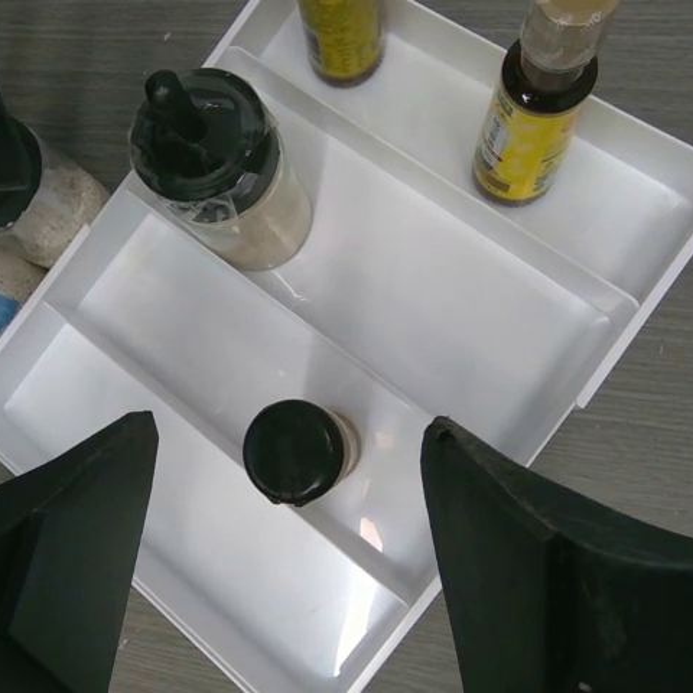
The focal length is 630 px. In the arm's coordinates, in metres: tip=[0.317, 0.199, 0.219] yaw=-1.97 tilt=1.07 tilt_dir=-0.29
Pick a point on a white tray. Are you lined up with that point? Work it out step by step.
White tray: pixel (454, 306)
Spot straight below the gripper: (338, 444)
Offset right in the image ≈ 0.052 m
Offset up in the image ≈ 0.078 m
Image right, in the arm's axes = (cos(yaw), sin(yaw)) = (cos(-1.97), sin(-1.97)) = (-0.389, -0.921)
Image up, in the arm's axes = (-sin(yaw), cos(yaw)) = (0.921, -0.389)
Move = offset right × image right + offset up × image up = 0.052 × (-0.389, -0.921) + 0.078 × (0.921, -0.389) = (0.052, -0.078) m
Goal = tip + move = (0.317, 0.199) + (0.052, -0.078) = (0.369, 0.121) m
Distance to move = √(0.052² + (-0.078)²) = 0.094 m
Lined up (within 0.02 m)? 0.094 ≥ 0.02, so no
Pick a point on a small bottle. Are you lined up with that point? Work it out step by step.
Small bottle: pixel (547, 80)
Spot straight below the gripper: (338, 444)
Offset right in the image ≈ 0.085 m
Offset up in the image ≈ 0.135 m
Image right, in the arm's axes = (cos(yaw), sin(yaw)) = (cos(-1.97), sin(-1.97)) = (-0.389, -0.921)
Image up, in the arm's axes = (-sin(yaw), cos(yaw)) = (0.921, -0.389)
Move = offset right × image right + offset up × image up = 0.085 × (-0.389, -0.921) + 0.135 × (0.921, -0.389) = (0.091, -0.131) m
Goal = tip + move = (0.317, 0.199) + (0.091, -0.131) = (0.408, 0.068) m
Distance to move = √(0.091² + (-0.131)²) = 0.160 m
Lined up (within 0.02 m)? 0.160 ≥ 0.02, so no
